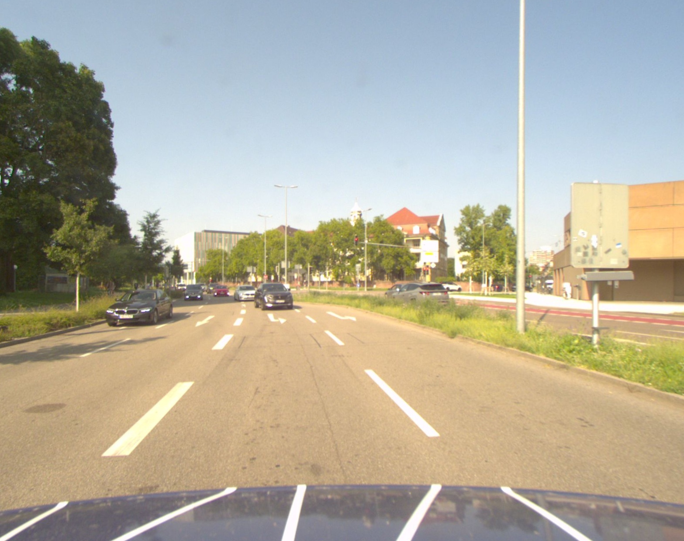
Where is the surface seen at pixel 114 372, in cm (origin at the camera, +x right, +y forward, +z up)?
(-457, 739, -202)

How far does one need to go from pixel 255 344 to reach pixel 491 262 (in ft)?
124

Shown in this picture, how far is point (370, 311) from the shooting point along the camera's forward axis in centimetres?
1975

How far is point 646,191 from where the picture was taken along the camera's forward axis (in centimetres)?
2724

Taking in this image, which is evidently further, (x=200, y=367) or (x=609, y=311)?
(x=609, y=311)

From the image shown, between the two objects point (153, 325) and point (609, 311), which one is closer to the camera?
point (153, 325)

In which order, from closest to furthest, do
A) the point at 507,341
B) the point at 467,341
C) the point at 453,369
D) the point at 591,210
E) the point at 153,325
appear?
1. the point at 453,369
2. the point at 591,210
3. the point at 507,341
4. the point at 467,341
5. the point at 153,325

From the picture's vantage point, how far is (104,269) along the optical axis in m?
56.1

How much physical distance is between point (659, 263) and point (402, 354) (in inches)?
1141

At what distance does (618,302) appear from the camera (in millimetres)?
29129

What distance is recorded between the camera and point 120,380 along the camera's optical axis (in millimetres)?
6788

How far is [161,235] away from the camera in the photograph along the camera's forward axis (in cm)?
2772

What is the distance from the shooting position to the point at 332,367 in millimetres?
7757

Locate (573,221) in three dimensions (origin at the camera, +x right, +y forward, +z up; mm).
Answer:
(4221, 7939, 896)

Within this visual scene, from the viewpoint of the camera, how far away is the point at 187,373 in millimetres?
7327

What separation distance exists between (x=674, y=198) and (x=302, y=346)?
90.2ft

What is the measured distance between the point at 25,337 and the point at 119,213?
21.1m

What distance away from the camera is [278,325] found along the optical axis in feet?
50.5

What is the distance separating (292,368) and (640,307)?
2583cm

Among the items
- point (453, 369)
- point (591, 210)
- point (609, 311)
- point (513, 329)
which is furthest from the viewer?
point (609, 311)

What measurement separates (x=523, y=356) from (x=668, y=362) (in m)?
2.09

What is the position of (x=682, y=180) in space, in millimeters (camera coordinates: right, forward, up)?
(20284, 26651, 5326)

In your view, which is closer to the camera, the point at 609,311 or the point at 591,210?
the point at 591,210
